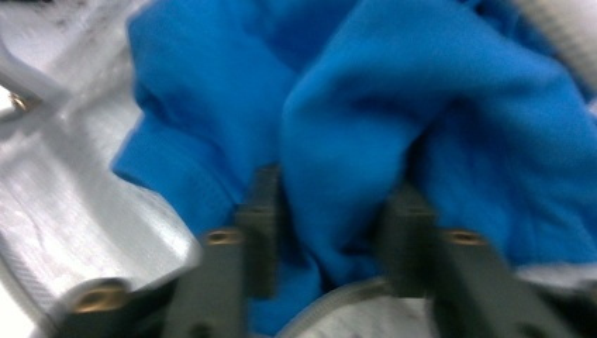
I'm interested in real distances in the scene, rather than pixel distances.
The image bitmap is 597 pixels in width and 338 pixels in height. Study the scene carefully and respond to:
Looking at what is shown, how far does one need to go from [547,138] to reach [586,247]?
0.032m

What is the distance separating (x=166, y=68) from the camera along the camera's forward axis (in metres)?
0.100

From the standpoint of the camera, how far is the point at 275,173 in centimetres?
9.0

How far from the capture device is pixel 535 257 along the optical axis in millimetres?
84

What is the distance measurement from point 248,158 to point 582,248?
96 millimetres

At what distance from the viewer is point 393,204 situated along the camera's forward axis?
0.074 m

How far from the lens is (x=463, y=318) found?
0.057 metres

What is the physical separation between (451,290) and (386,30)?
59 mm

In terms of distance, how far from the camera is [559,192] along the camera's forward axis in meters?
0.080

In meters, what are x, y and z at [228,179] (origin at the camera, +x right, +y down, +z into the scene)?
(-0.022, 0.004, 0.100)

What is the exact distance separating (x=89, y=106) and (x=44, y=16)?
3.39 inches

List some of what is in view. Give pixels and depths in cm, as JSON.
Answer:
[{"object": "blue cloth", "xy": [393, 106], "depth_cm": 7.7}]

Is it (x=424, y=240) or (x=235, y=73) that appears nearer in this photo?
(x=424, y=240)

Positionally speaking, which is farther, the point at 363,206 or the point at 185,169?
the point at 185,169

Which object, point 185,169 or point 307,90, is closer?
point 307,90

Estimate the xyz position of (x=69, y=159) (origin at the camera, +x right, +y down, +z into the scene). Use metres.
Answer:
(-0.098, -0.004, 0.130)

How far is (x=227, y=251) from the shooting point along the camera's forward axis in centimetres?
6.2

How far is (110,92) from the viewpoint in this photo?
14.9cm
